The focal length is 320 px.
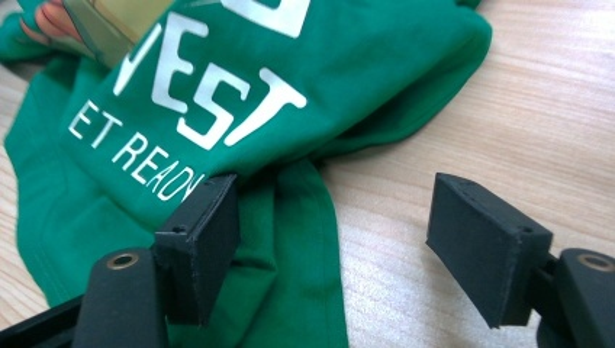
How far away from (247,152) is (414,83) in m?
0.074

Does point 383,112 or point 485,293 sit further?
point 383,112

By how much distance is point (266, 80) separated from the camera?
9.8 centimetres

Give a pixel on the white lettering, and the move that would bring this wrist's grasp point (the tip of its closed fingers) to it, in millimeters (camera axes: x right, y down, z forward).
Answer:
(211, 93), offset (-39, -32, -12)

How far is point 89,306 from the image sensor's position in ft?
0.168

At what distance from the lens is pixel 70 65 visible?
0.595ft

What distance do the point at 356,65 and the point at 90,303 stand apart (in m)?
0.087

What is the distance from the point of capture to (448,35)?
0.106 m

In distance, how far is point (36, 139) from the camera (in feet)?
0.522

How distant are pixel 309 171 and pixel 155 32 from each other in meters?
0.067

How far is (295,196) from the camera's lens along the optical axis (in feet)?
0.349

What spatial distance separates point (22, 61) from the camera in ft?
0.679

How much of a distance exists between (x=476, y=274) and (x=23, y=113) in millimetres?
222

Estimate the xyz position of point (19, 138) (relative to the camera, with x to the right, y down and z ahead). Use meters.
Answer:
(-0.148, -0.018, 0.162)

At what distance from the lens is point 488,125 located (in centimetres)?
13.2

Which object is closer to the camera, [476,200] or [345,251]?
[476,200]

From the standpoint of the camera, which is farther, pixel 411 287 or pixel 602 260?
pixel 411 287

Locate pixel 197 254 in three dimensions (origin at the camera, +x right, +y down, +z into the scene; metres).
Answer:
(-0.022, 0.017, 0.065)
